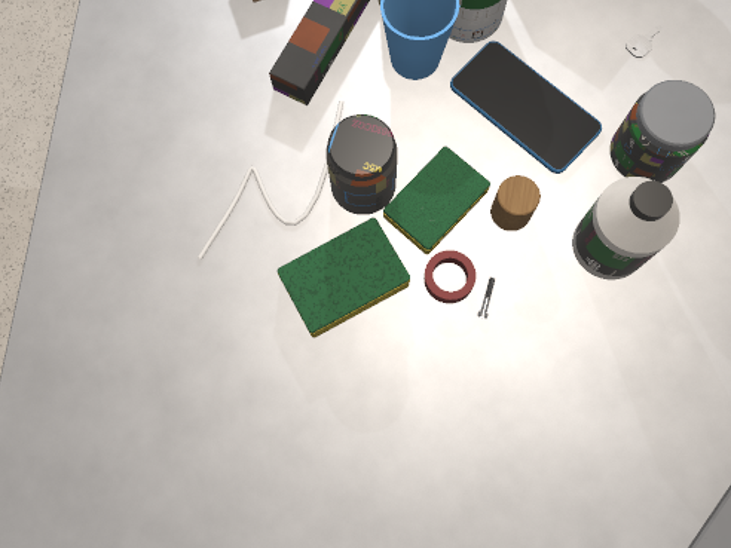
Q1. Is the phone near column 526, row 107 more than 200 cm from where the picture was taken?
A1. No

Q2. Estimate the camera's range to the jar near column 663, row 131. Answer in a sentence.
A2. The z-distance from the camera to the jar near column 663, row 131 is 77.7 cm.

Q3. Next, the distance between the phone near column 526, row 107 and the cylinder near column 514, row 202. Answer in a sentence.
A3. Going straight from the phone near column 526, row 107 to the cylinder near column 514, row 202 covers 12.4 cm.

Q4. Compute the depth of the cylinder near column 514, row 202 in camera coordinates. Answer in a sentence.
A4. From the viewpoint of this photo, the cylinder near column 514, row 202 is 81.3 cm away.

Q5. What's the distance to pixel column 679, row 88 from the camera position? Answer in a sentence.
A5. Relative to the camera, pixel column 679, row 88 sits at a depth of 78.5 cm.

Q6. distance from camera to pixel column 388, row 14? Answer in a sentence.
A6. Measured from the camera, pixel column 388, row 14 is 83.7 cm away.

Q7. In three-dimensional space, how far apart are pixel column 363, row 257 and the jar near column 663, row 131? Answer in a sentence.
A7. The segment joining pixel column 363, row 257 and the jar near column 663, row 131 has a length of 28.1 cm.

